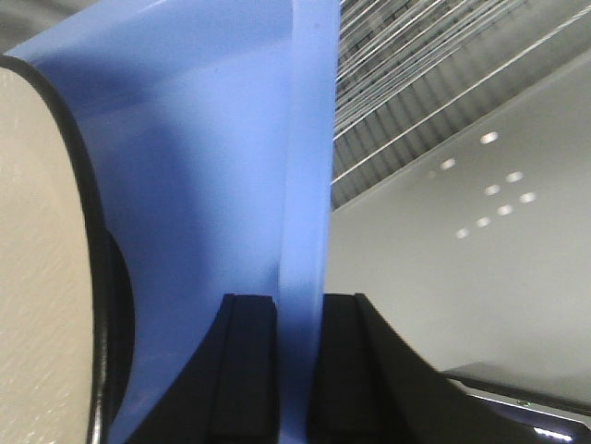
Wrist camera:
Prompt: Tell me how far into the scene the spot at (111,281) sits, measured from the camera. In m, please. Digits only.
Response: 0.105

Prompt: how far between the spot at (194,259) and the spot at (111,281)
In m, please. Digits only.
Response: 0.067

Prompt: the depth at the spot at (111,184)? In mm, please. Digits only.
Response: 191

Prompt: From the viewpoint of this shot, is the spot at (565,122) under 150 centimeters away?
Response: Yes

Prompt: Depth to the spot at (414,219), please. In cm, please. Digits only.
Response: 117.1

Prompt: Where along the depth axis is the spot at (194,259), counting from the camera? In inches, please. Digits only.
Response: 6.8

